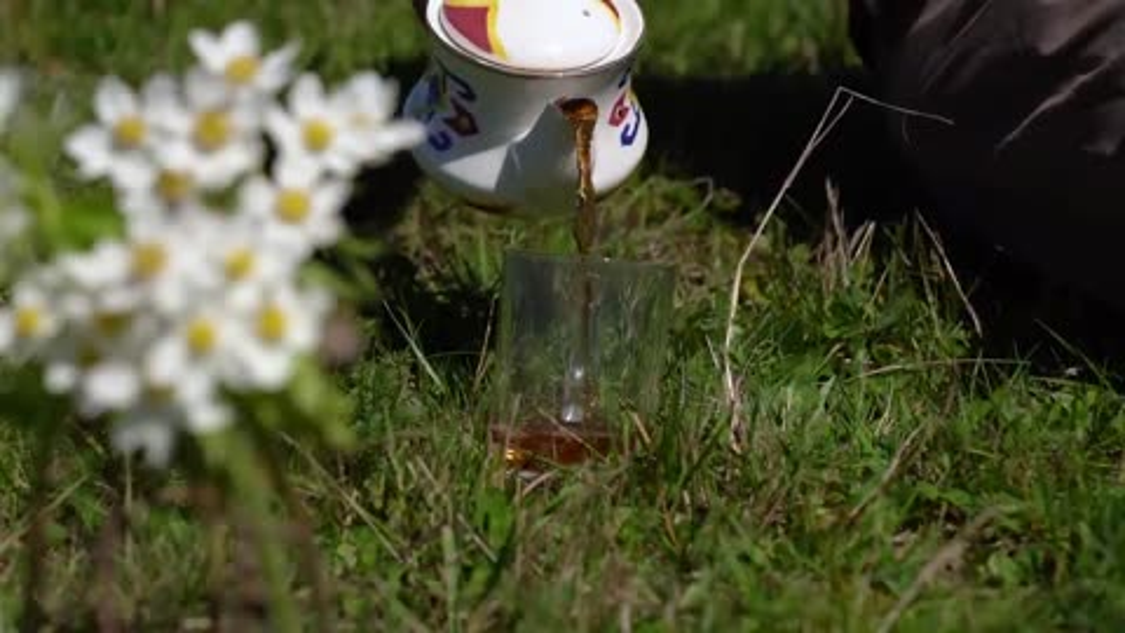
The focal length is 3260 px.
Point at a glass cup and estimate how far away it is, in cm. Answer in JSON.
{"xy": [577, 355], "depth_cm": 143.3}
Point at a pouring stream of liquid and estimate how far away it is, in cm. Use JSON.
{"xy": [584, 242], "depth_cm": 142.8}
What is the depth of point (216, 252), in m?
1.020
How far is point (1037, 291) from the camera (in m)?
1.592
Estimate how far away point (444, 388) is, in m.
1.452
